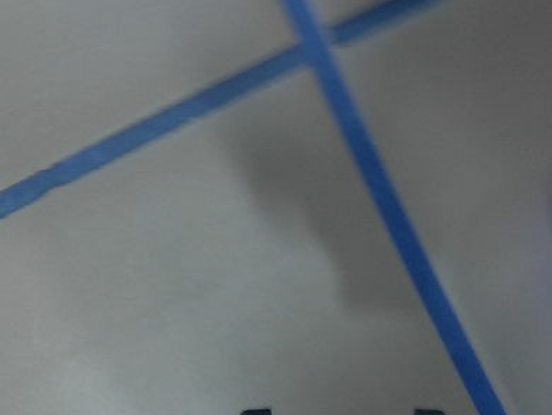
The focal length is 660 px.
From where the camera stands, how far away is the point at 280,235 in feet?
0.842

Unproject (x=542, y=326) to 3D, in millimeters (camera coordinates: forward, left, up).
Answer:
(252, -104, -46)

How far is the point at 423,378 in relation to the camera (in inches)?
10.12

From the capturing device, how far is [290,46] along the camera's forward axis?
250mm

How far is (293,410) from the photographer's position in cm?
26.3

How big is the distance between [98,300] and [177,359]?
0.039m

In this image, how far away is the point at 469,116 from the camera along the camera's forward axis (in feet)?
0.814

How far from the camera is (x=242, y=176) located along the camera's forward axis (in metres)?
0.256

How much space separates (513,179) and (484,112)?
1.09 inches

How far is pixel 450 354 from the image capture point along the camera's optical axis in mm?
256

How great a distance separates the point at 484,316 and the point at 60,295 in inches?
6.63

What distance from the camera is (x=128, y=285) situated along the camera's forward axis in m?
0.263

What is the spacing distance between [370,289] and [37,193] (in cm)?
13.7

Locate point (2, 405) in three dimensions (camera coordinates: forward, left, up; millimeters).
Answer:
(272, 112, -81)

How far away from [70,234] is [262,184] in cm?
7.9

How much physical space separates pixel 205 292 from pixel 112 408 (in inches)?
2.43

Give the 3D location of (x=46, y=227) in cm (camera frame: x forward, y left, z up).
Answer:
(26.4, 9.1, -0.8)

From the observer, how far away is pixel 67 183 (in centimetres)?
26.2

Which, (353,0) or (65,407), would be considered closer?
(353,0)
